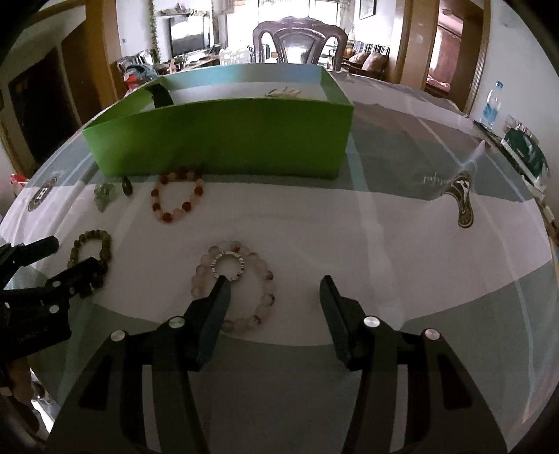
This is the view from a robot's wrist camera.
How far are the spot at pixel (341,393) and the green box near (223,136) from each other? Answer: 7.7 inches
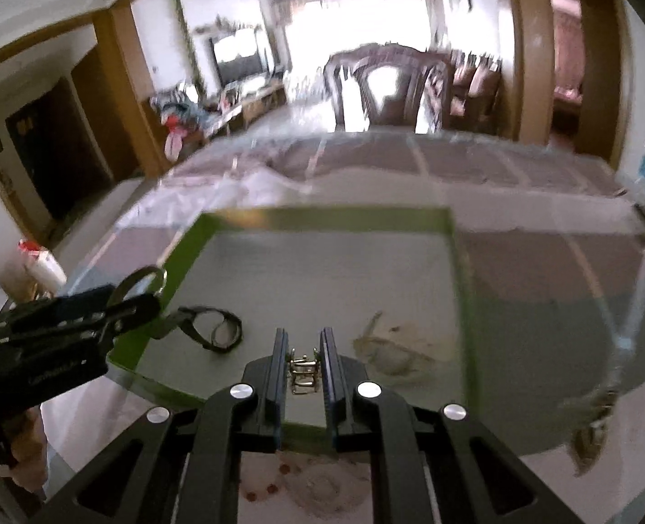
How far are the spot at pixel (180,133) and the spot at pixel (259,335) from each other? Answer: 118.9 inches
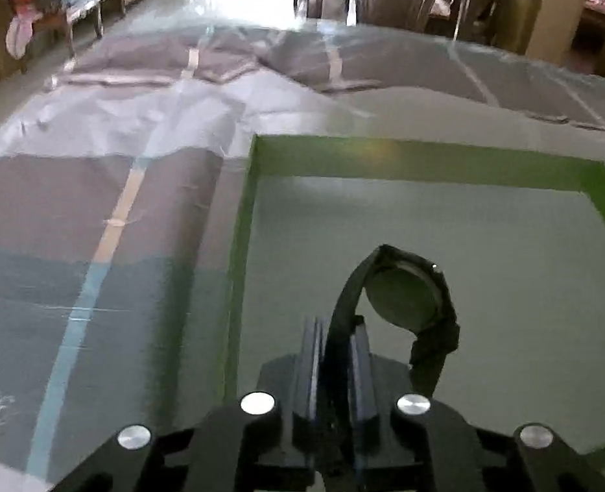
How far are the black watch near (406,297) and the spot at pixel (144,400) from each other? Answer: 6.0 inches
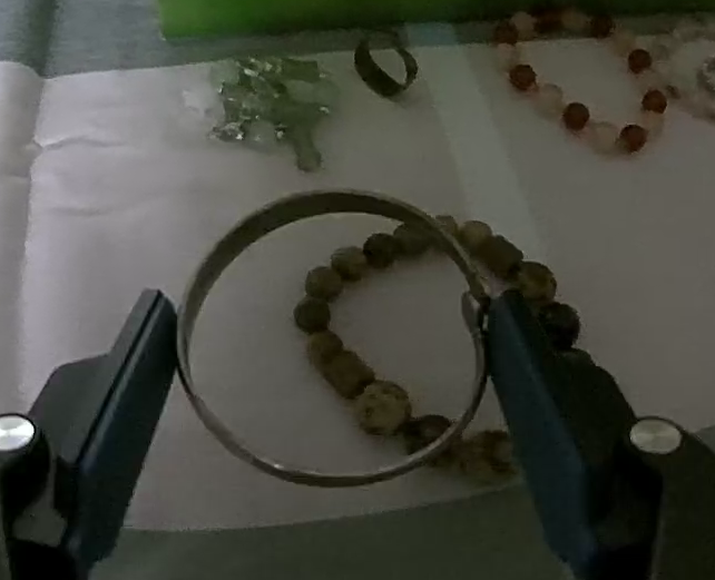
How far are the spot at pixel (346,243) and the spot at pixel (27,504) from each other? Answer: 4.2 inches
